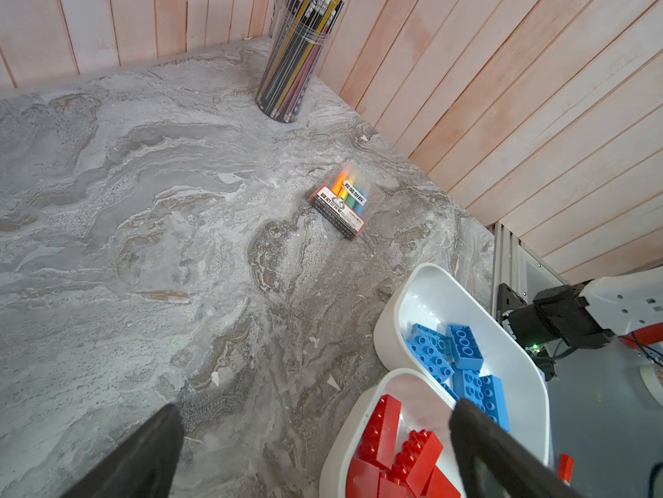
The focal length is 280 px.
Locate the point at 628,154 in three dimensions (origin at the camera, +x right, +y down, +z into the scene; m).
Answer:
(0.591, -0.176, 0.601)

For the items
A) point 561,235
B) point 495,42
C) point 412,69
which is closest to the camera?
point 495,42

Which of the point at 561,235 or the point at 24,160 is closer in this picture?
the point at 24,160

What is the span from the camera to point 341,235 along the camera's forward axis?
45.2 cm

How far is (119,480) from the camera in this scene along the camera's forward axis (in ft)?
0.197

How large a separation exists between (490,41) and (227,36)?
0.542 m

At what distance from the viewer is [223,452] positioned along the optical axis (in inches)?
9.45

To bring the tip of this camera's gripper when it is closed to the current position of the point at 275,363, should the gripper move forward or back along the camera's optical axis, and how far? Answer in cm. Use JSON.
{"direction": "forward", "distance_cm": 20.8}

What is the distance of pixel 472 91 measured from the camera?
0.646 meters

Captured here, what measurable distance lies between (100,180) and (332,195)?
1.009ft

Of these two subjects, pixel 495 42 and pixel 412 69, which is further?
pixel 412 69

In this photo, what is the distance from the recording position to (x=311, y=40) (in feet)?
1.405

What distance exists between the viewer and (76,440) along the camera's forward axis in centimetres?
19.8

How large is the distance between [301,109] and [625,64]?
1.927 feet

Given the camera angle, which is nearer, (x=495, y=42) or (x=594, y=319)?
(x=594, y=319)

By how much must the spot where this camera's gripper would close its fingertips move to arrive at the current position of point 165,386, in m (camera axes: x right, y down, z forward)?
(-0.146, 0.064, 0.150)

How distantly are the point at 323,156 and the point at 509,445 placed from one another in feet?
1.679

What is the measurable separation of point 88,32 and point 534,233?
967mm

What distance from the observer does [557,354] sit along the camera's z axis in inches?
22.66

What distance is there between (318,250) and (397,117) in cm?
49.0

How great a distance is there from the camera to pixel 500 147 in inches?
26.78

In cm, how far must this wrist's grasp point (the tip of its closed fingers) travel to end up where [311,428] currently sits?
22.9

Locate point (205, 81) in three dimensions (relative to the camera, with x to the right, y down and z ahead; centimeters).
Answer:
(-22.0, -27.0, 47.8)

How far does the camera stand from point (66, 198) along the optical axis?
27.8cm

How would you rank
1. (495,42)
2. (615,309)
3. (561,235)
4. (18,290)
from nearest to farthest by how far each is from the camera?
(18,290), (615,309), (495,42), (561,235)

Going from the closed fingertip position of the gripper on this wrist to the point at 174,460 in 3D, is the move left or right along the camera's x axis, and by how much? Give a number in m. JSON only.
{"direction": "left", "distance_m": 0.043}

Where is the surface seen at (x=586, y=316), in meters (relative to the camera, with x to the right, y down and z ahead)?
(0.366, 0.091, 0.422)
